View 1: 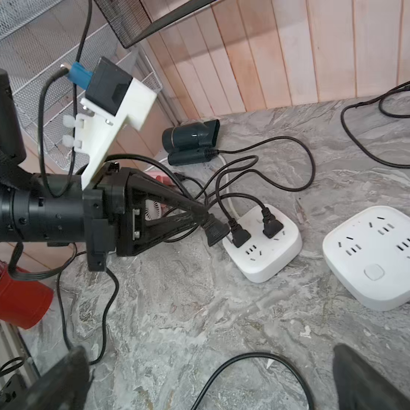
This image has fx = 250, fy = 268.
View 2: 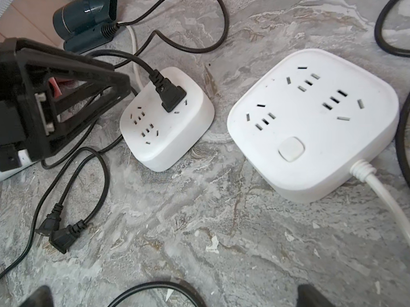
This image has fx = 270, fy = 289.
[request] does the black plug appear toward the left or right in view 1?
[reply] Right
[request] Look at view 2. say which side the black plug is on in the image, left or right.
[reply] Left
